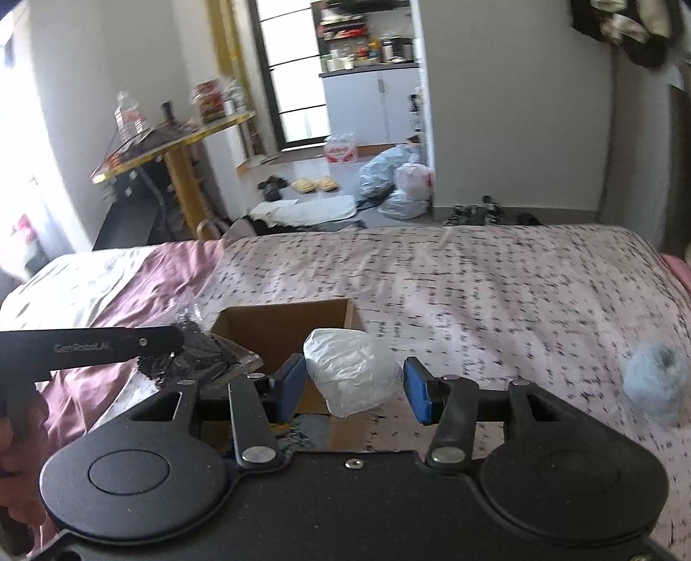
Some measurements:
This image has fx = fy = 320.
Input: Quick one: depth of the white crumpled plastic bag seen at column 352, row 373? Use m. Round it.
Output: roughly 0.13 meters
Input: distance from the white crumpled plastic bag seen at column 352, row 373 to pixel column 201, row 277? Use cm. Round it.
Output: roughly 58 centimeters
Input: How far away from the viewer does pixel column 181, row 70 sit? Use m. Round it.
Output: roughly 1.21 meters
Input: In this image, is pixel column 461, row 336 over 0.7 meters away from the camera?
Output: nope
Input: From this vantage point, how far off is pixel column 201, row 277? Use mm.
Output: roughly 615 millimeters
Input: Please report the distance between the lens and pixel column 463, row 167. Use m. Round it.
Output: roughly 1.40 meters
